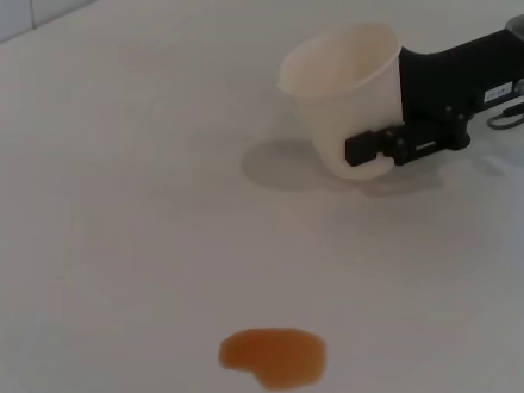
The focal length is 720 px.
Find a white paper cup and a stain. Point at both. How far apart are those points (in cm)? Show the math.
White paper cup: pixel (341, 78), depth: about 44.8 cm
Stain: pixel (285, 360), depth: about 33.4 cm
Difference in the image plane: about 14.5 cm
Depth difference = 44.8 - 33.4 = 11.4 cm
Total distance = sqrt(difference in the image plane^2 + depth difference^2) = sqrt(14.5^2 + 11.4^2) = 18.4 cm
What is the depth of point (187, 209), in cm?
43.0
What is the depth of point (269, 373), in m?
0.327
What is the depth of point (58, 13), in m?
0.668
